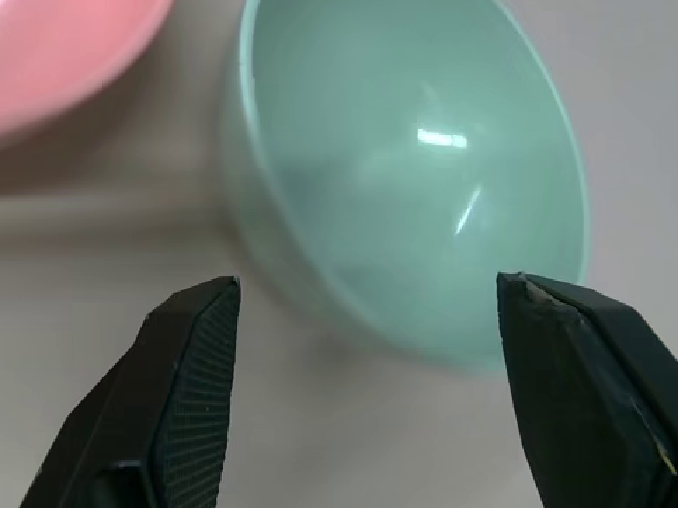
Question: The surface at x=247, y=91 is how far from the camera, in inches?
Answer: 5.7

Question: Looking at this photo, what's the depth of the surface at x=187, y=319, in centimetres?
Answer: 7.6

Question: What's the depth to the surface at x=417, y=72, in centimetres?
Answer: 22.4

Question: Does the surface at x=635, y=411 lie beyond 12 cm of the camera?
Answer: no

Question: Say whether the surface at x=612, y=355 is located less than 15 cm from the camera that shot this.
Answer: yes

